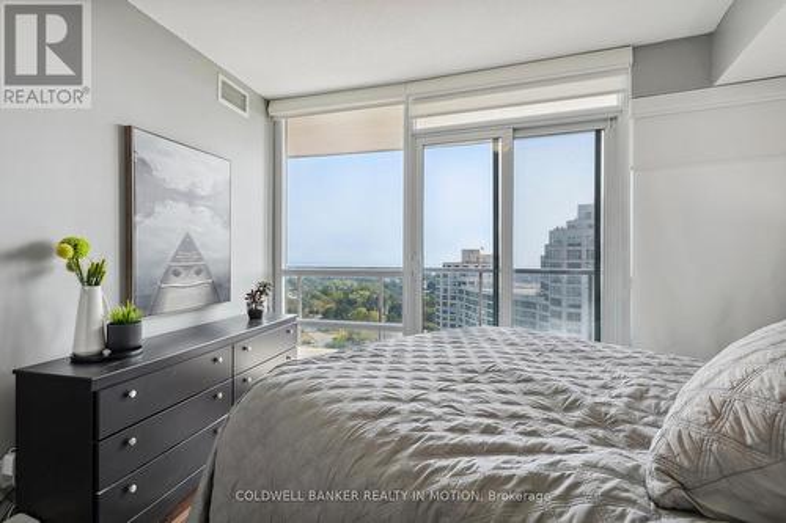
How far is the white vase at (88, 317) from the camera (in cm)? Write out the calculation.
Edges: (94, 286), (87, 357)
Real size ≈ 32.4 cm
Size in pixels = √((94 - 87)² + (357 - 286)²) = 71 px
Focal length ≈ 390 px
Distance from the camera = focal length · real size / size in pixels = 390 · 32.4 / 71 = 178.0 cm
